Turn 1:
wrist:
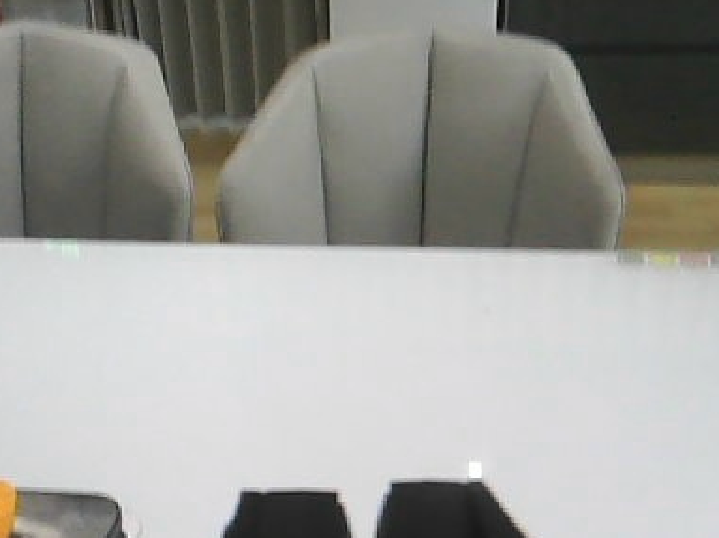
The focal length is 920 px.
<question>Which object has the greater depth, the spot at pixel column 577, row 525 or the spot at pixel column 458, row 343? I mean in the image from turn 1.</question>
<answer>the spot at pixel column 458, row 343</answer>
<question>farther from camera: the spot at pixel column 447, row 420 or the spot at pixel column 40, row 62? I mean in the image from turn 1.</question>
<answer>the spot at pixel column 40, row 62</answer>
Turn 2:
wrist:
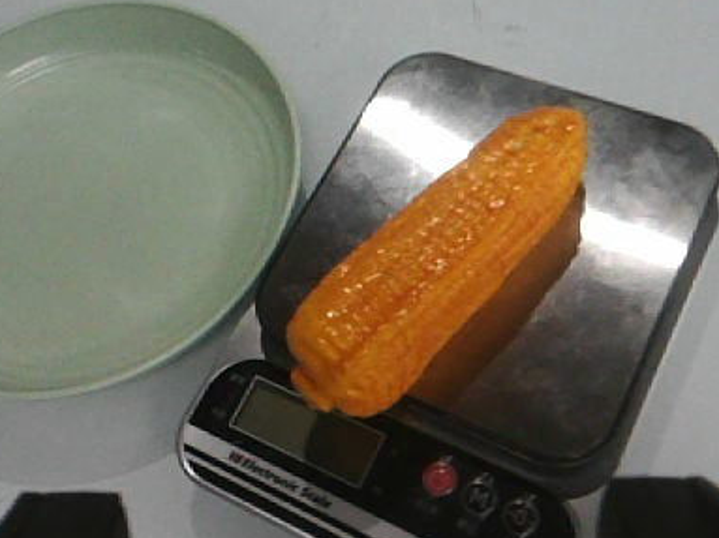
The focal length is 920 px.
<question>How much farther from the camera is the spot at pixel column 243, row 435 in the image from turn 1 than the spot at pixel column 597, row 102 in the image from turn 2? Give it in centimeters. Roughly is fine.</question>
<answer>26 cm</answer>
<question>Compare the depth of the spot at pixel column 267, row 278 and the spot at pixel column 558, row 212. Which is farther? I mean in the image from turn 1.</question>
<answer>the spot at pixel column 558, row 212</answer>
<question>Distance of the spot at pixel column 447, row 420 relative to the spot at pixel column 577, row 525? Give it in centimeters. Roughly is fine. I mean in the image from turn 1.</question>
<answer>about 13 cm</answer>
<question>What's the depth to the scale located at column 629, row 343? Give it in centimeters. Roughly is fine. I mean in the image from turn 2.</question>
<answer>about 31 cm</answer>
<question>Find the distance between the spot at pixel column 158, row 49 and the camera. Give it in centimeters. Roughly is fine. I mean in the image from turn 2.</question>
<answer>about 43 cm</answer>
